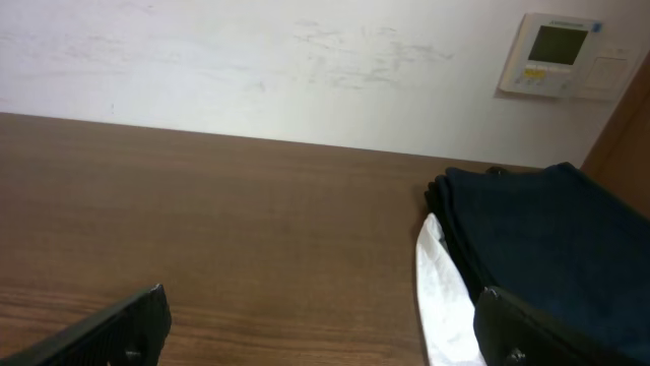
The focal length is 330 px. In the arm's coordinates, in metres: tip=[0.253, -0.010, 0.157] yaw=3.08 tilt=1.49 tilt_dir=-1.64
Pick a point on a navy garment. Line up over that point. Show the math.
Navy garment: at (549, 234)
Spot straight below the gripper: below the image
Error right in the image ≈ 0.290 m
Error up in the image ≈ 0.250 m
Image right, in the arm's axes = (cos(yaw), sin(yaw)) = (cos(3.08), sin(3.08)) = (-0.998, 0.062)
Image up, in the arm's axes = (-sin(yaw), cos(yaw)) = (-0.062, -0.998)
Move = error right · image right + error up · image up = 0.290 · (-0.998, 0.062) + 0.250 · (-0.062, -0.998) = (-0.305, -0.232) m
New position = tip + move = (0.253, -0.010) + (-0.305, -0.232) = (-0.052, -0.242) m
Distance to move = √((-0.305)² + (-0.232)²) = 0.383 m
Lined up to begin with (within 0.02 m)? 0.383 ≥ 0.02, so no
